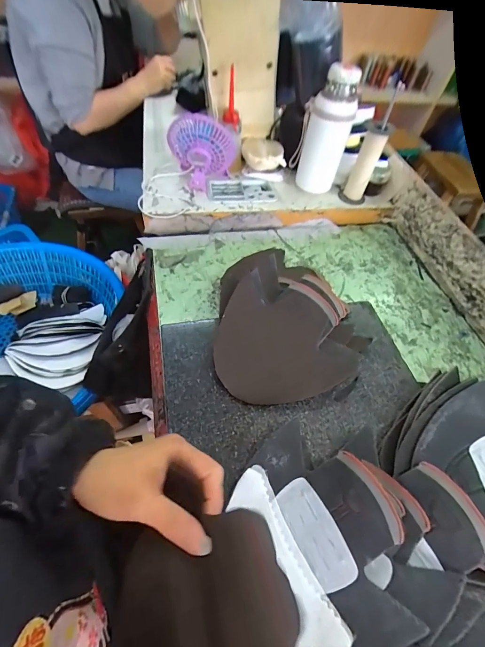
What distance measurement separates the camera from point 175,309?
0.48 m

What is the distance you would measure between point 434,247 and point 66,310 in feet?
2.78

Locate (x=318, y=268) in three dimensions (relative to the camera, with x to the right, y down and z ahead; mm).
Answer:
(146, -106, 577)

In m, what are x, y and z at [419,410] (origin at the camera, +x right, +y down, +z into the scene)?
(0.205, 0.101, 0.349)

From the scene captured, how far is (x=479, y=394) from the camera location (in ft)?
1.14

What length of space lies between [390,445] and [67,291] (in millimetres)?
795

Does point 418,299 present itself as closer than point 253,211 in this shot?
Yes

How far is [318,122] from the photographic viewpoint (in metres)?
0.58

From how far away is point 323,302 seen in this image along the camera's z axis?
1.396 ft

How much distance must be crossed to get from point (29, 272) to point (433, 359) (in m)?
0.93

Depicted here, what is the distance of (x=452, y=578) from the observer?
0.27 metres

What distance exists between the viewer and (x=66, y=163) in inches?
34.95

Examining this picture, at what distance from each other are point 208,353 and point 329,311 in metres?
0.18

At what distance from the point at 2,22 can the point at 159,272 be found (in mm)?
1131

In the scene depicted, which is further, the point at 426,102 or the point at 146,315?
the point at 426,102

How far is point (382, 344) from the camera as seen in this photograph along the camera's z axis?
1.454 feet

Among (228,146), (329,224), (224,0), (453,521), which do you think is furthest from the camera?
(329,224)

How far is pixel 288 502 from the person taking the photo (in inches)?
11.98

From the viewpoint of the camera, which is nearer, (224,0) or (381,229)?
(224,0)

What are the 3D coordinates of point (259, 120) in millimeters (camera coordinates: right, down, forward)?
(37, -436, 646)

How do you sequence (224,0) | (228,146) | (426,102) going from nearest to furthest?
1. (224,0)
2. (228,146)
3. (426,102)

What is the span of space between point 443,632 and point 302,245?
54.7 cm

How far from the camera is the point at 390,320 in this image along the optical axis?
1.675ft
